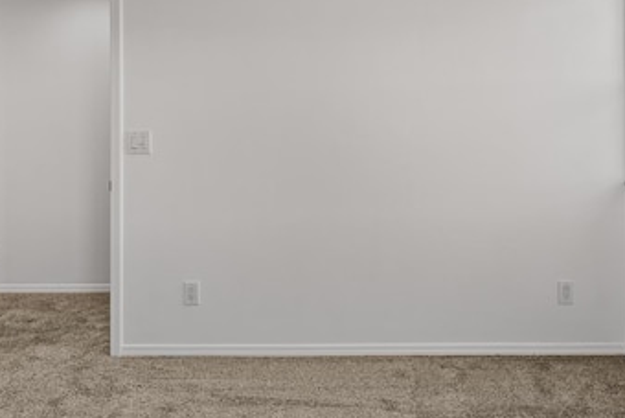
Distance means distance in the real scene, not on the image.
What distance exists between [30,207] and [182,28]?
2239 mm

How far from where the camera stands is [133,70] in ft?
11.0

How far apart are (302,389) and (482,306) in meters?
1.04

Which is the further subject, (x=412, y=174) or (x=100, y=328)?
(x=100, y=328)

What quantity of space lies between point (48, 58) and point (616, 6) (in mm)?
3831

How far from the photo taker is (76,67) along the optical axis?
473cm

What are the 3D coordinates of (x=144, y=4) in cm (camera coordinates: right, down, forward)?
(-87, -107, 333)

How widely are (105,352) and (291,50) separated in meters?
1.86

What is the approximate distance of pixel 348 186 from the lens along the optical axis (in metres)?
3.36

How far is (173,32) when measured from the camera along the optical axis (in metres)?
3.33

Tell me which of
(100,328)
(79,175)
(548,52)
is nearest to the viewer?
(548,52)

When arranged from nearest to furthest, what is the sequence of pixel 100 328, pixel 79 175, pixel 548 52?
pixel 548 52 < pixel 100 328 < pixel 79 175

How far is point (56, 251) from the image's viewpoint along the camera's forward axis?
4.86 metres

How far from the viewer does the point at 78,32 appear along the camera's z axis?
15.4 ft

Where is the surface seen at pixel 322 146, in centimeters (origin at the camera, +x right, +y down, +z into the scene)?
(6, -33, 334)

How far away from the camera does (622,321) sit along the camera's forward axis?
330 cm

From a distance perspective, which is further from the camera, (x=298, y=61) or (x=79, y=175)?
(x=79, y=175)

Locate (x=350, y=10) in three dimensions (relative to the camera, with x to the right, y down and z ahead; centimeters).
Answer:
(20, -104, 325)

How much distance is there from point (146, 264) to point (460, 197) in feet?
5.51

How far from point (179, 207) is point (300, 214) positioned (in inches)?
25.0

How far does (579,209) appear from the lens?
3254 millimetres

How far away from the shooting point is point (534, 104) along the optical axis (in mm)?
3212

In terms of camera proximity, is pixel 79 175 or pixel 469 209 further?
pixel 79 175
